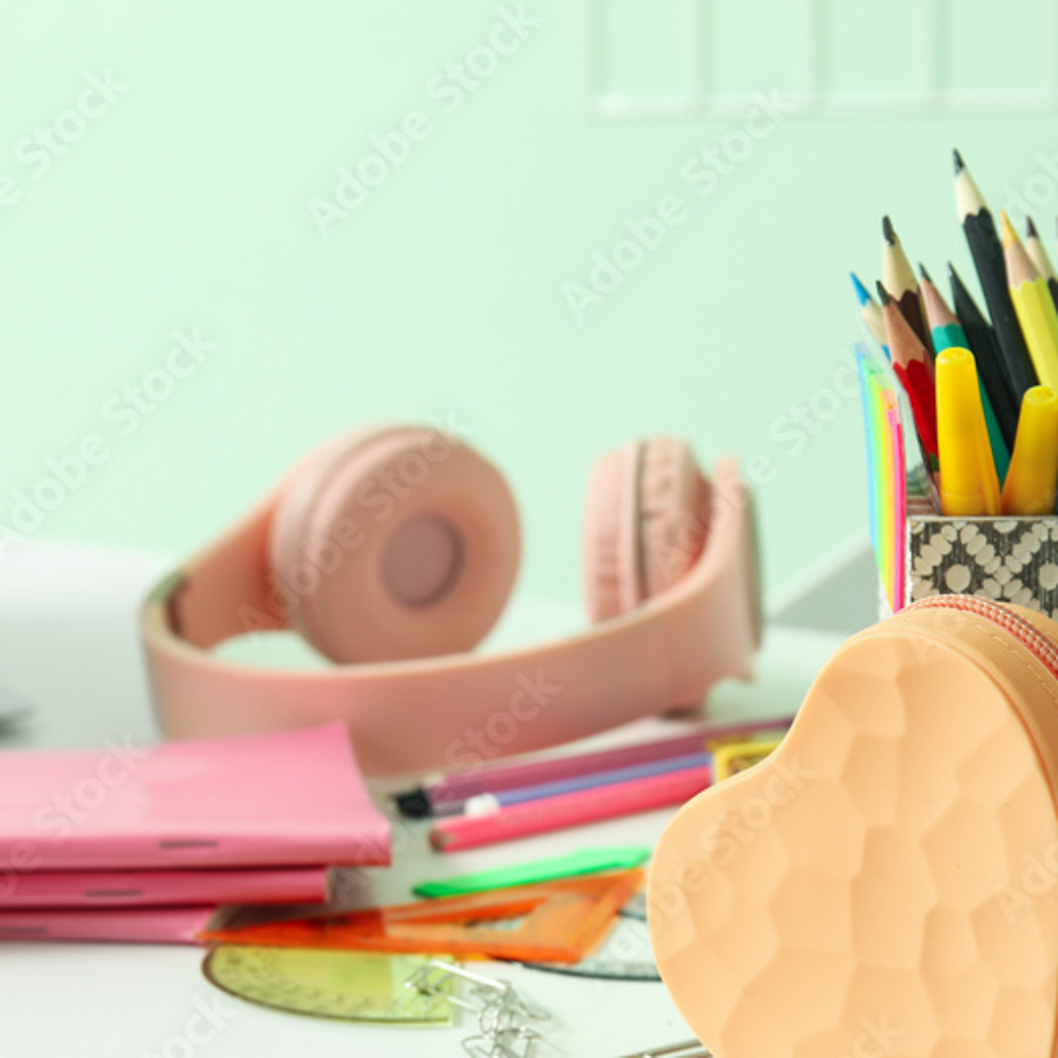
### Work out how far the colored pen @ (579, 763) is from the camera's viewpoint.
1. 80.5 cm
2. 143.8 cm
1

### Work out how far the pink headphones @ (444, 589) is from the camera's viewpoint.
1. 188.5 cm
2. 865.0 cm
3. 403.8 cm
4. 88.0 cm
4

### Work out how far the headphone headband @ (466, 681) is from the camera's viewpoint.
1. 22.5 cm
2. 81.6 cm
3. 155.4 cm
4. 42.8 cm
2

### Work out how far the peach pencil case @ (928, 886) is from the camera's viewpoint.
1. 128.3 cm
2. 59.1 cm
2

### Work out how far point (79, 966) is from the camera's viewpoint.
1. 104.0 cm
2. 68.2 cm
2

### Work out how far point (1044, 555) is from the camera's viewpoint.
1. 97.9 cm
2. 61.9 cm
2

